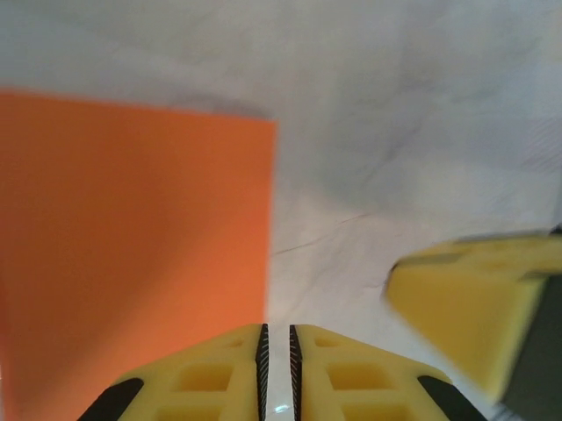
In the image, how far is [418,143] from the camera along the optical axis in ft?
0.734

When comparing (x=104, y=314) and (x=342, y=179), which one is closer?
(x=104, y=314)

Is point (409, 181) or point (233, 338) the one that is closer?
point (233, 338)

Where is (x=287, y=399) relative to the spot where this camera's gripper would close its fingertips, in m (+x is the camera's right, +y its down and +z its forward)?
(0.005, 0.065, 0.090)

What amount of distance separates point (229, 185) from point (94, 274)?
0.186ft

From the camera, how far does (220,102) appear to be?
0.127 meters

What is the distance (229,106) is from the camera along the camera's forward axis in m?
0.130

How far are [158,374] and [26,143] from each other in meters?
0.072

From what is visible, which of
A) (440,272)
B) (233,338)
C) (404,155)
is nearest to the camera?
(233,338)

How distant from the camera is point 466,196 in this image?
290 mm

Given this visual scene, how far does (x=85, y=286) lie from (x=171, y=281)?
1.14 inches

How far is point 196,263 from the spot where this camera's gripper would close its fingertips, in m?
0.053

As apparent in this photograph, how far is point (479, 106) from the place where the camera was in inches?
10.87

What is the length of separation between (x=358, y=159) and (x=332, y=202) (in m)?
0.029

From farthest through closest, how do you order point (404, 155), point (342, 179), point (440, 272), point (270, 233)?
point (404, 155), point (342, 179), point (270, 233), point (440, 272)

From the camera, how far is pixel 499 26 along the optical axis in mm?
274

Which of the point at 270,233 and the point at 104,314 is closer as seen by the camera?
the point at 104,314

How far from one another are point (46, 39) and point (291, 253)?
12.0 cm

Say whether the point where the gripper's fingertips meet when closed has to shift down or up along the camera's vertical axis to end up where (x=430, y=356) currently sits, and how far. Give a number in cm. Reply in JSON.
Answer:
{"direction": "down", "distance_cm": 9.2}

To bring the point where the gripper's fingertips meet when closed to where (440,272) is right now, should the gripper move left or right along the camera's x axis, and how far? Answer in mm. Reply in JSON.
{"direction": "right", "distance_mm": 48}

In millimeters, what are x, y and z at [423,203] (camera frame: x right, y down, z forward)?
(104, -6, 242)

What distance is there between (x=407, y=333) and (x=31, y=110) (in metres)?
0.268

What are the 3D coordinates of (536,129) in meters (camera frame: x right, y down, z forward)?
(0.295, -0.094, 0.387)

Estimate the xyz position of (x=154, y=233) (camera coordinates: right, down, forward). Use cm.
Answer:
(-4.2, 0.8, 11.9)

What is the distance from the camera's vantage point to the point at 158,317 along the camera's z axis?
4.96 inches

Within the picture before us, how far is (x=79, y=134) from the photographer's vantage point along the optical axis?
0.099 meters

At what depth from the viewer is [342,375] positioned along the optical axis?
2.76 inches
